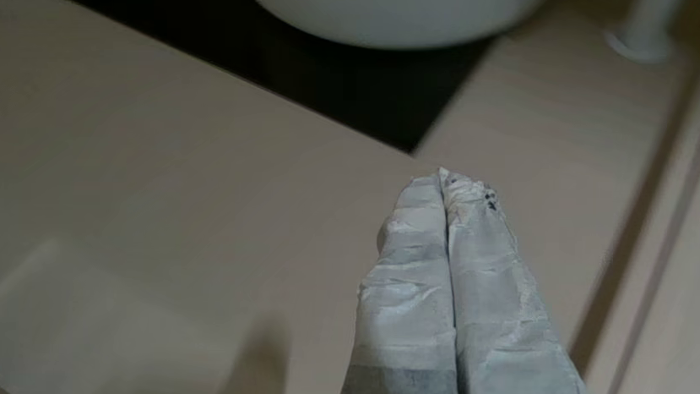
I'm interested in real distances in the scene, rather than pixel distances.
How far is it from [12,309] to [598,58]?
45.3 centimetres

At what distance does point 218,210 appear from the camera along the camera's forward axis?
14.28 inches

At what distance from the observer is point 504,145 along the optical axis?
37.7cm

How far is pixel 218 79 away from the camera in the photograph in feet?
1.450

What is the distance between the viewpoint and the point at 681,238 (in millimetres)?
327

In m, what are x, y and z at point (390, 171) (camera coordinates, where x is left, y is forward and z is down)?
(-0.028, 0.369, -0.017)

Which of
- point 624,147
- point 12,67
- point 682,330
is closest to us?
point 682,330

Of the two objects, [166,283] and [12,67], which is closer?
[166,283]

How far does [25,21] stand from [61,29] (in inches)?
1.44

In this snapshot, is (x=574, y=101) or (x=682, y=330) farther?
(x=574, y=101)

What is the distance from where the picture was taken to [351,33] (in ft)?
1.444

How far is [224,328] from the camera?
12.26 inches

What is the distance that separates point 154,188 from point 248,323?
0.129m

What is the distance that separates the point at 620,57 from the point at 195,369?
1.297 ft

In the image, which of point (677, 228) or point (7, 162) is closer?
point (677, 228)

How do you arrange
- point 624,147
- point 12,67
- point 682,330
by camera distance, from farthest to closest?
point 12,67 > point 624,147 > point 682,330

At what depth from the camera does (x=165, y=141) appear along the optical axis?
406 millimetres

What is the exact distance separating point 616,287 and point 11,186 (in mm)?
405

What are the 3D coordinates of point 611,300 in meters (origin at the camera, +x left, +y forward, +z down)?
(-0.151, 0.297, 0.060)

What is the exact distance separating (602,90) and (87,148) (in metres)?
0.388

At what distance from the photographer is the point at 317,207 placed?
35.6 centimetres

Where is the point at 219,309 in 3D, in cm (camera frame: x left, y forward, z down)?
(7.5, 31.9, 6.5)

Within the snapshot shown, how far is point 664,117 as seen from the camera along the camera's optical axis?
1.267 feet
